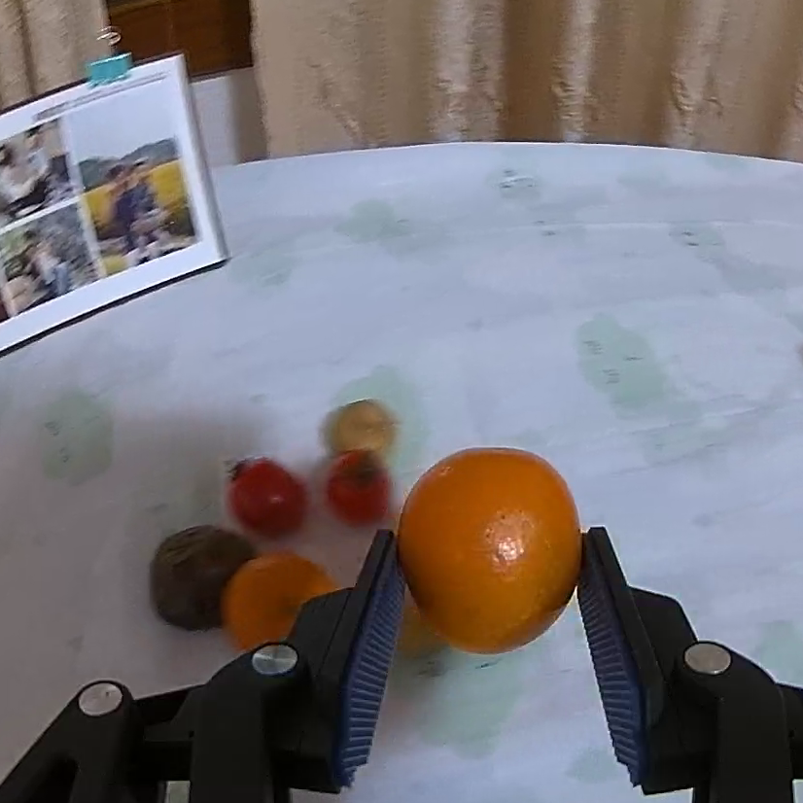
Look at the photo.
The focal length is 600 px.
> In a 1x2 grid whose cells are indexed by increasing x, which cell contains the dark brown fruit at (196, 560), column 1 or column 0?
column 0
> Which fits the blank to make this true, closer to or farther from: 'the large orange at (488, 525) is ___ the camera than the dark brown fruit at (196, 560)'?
closer to
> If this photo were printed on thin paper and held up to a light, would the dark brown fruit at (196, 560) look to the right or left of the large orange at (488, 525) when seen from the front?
left
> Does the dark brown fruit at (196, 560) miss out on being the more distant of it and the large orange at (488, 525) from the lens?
no
